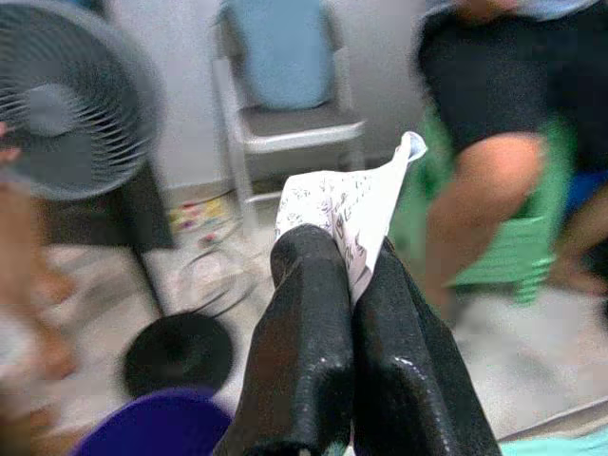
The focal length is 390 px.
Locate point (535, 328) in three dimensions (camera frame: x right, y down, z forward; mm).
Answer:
(613, 271, 1025)

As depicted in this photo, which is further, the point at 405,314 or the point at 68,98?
the point at 68,98

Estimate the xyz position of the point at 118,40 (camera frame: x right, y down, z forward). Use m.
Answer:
(-0.237, -0.237, 0.492)

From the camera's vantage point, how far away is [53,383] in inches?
36.59

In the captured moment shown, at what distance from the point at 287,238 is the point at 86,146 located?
1.797 ft

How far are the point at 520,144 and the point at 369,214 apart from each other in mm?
637

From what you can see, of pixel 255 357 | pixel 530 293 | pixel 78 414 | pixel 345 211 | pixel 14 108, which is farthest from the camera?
pixel 530 293

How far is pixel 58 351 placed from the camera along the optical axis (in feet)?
3.099

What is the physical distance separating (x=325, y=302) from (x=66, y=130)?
57.3 cm

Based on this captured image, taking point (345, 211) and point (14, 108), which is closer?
point (345, 211)

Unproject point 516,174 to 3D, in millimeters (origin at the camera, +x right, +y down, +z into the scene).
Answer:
(328, -80, 597)

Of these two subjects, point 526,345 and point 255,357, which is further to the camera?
point 526,345

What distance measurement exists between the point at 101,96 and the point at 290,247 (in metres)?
0.538

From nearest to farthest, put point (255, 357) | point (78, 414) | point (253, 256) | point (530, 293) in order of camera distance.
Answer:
point (255, 357) < point (78, 414) < point (530, 293) < point (253, 256)

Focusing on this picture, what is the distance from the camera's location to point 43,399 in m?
0.901

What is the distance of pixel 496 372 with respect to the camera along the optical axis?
92.3 cm

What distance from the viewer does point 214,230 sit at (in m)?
1.389

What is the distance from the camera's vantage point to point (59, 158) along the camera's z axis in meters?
0.534

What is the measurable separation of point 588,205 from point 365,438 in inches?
45.74

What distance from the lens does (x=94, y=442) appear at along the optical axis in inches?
21.62

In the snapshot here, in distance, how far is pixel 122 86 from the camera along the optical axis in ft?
1.693

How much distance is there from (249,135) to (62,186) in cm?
63.5

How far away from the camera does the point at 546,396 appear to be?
2.890 ft
